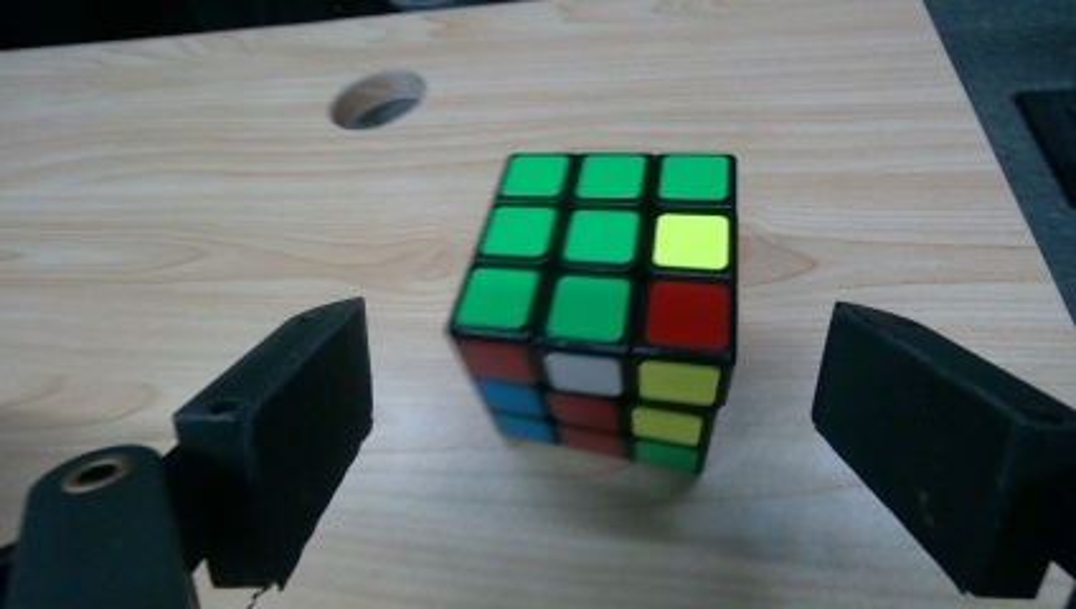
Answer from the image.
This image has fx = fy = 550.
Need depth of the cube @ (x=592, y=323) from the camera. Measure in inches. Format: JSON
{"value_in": 4.2}
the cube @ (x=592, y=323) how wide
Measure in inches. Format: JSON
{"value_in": 2.1}
